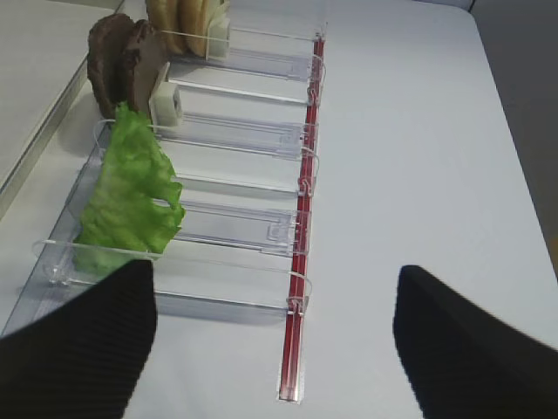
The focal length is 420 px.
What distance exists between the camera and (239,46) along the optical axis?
48.1 cm

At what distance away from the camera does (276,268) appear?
1.043ft

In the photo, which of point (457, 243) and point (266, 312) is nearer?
point (266, 312)

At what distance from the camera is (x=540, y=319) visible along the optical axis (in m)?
0.31

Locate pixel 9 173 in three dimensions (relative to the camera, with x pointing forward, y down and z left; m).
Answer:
(0.346, -0.019, 0.219)

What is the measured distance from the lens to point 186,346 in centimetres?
27.9

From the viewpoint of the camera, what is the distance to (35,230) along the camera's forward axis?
0.32 metres

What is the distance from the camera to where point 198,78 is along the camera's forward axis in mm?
442

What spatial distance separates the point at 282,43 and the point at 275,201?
0.23m

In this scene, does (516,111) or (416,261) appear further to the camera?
(516,111)

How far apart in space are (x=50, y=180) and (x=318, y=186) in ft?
0.73

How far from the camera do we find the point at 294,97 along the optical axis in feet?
1.44

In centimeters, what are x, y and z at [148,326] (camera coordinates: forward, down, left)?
(11.5, 3.5, 3.6)

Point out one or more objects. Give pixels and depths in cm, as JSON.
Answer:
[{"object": "spare lettuce", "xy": [126, 196], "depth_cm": 27.5}]

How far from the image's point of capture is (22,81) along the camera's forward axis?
41.1 centimetres

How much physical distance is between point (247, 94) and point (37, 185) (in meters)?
0.21

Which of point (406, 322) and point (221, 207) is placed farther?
point (221, 207)

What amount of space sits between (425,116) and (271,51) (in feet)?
0.60
